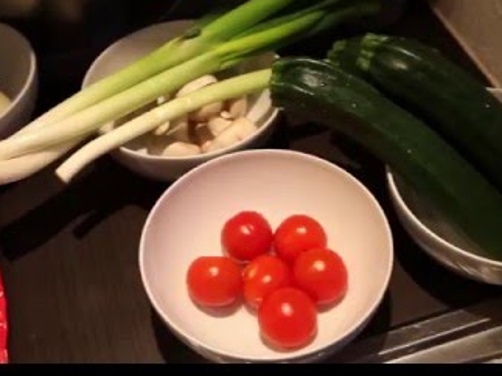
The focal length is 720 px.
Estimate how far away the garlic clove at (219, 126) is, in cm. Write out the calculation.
Edges: (211, 135), (230, 118)
Real size ≈ 2.6 cm
Size in the image = √((230 - 211)² + (135 - 118)²) = 25 px
Distance from the camera = focal length × real size / size in the image = 720 × 2.6 / 25 = 74.9 cm
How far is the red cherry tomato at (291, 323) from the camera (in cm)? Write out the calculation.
Edges: (287, 286), (287, 352)
Real size ≈ 5.2 cm
Size in the image = 352 - 286 = 66 px
Distance from the camera = focal length × real size / size in the image = 720 × 5.2 / 66 = 56.7 cm
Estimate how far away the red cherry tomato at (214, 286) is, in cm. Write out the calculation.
Edges: (186, 283), (242, 283)
Real size ≈ 4.8 cm
Size in the image = 242 - 186 = 56 px
Distance from the camera = focal length × real size / size in the image = 720 × 4.8 / 56 = 61.7 cm
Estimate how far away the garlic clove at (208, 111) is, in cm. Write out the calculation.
Edges: (190, 120), (223, 102)
Real size ≈ 3.8 cm
Size in the image = √((223 - 190)² + (120 - 102)²) = 38 px
Distance from the camera = focal length × real size / size in the image = 720 × 3.8 / 38 = 72.0 cm
